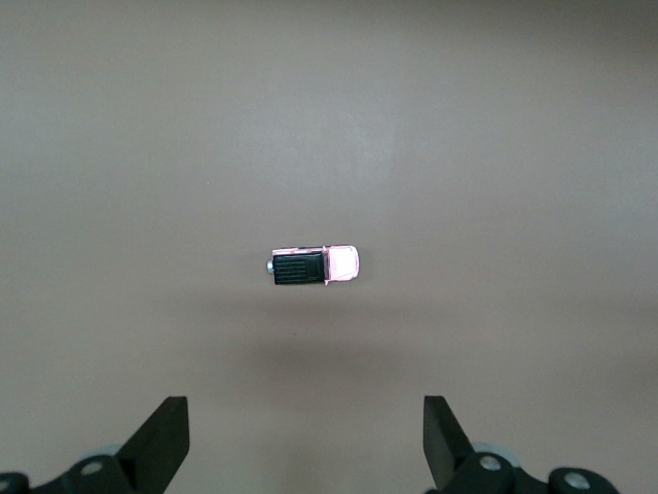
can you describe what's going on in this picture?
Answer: a small toy jeep with a light pink hood and a black roof sits on its own on a plain greyish surface. two black gripper fingers reach in from the bottom corners, and they aren't holding anything.
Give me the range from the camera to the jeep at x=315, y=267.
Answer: 0.566 m.
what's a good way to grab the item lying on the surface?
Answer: gently across its two long sides
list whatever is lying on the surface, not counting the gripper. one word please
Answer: jeep
